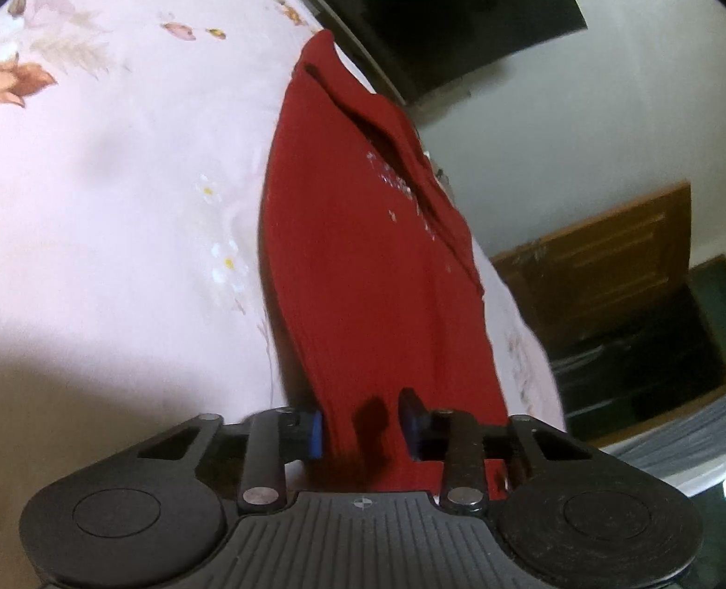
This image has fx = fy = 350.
Input: How much farther away does the red garment at x=364, y=268 sit than the pale pink flowered sheet at x=121, y=186? [millimetres] Just the number.
Output: 109
Input: what is distance of point x=298, y=279 to the camera
[millimetres] Just the number.
Output: 144
Input: Point x=595, y=420 or point x=259, y=194, which one's closer?
Output: point x=259, y=194
Input: Quick one: depth of point x=197, y=361? [millimetres] Just the number.
Output: 95
Input: Need depth of point x=313, y=436 from the camera. [millimetres] Just the number.
Output: 97
